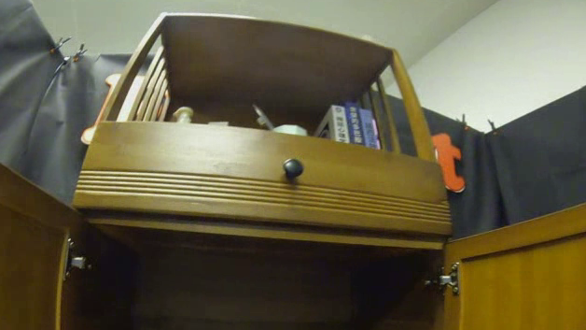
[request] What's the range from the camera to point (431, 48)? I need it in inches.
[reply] 81.7 in
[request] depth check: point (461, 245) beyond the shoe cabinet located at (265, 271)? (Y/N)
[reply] N
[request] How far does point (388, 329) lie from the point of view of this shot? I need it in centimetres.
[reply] 48.0 cm
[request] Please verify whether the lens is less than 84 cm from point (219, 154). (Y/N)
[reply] Y
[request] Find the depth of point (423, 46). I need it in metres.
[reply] 2.073 m
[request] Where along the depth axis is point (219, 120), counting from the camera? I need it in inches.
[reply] 32.9 in
